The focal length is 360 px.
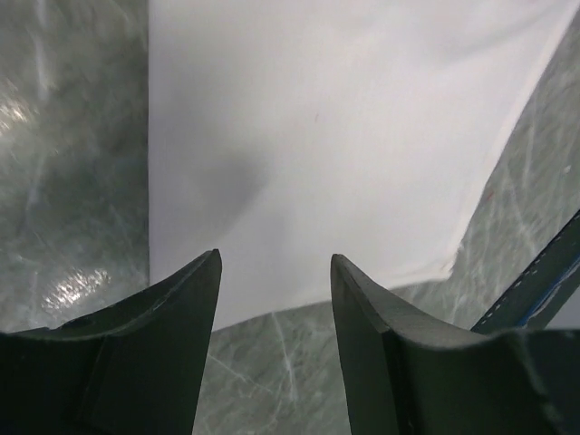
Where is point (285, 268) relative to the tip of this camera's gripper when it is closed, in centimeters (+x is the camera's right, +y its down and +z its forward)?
(0.4, 1.4, 8.0)

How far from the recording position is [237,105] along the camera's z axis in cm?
18.6

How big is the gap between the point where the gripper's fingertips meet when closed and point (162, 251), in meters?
0.071

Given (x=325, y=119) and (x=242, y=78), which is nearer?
(x=242, y=78)

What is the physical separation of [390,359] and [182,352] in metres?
0.062

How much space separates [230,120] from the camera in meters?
0.186

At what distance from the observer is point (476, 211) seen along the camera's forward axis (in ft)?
1.045

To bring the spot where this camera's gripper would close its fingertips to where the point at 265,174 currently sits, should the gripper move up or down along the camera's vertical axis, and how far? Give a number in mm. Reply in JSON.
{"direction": "up", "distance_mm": 44}

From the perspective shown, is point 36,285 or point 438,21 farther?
point 438,21

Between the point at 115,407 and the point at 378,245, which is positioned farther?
the point at 378,245

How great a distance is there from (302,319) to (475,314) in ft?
0.728

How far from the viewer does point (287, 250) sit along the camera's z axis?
0.739ft

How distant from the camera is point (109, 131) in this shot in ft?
0.525

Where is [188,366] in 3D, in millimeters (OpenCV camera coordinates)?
(-30, 44, 105)

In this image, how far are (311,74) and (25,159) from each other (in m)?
0.147

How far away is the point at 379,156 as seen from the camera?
0.793 feet

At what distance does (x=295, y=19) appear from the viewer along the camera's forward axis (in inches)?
7.44

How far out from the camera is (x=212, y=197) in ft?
0.630

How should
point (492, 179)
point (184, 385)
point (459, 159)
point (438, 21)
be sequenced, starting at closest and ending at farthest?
1. point (184, 385)
2. point (438, 21)
3. point (459, 159)
4. point (492, 179)

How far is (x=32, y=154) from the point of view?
14.8cm

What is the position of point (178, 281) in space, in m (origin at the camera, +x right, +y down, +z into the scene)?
(-0.034, 0.019, 0.108)

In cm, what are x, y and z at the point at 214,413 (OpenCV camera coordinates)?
(-4.9, 12.8, 23.3)

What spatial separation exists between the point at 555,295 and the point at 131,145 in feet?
1.685

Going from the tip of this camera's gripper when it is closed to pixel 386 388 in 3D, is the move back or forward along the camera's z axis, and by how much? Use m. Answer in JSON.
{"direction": "back", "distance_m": 0.084}

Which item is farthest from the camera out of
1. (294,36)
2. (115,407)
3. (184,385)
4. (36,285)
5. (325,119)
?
(325,119)

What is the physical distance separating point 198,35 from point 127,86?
0.041 metres

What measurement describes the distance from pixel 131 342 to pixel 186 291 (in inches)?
1.34
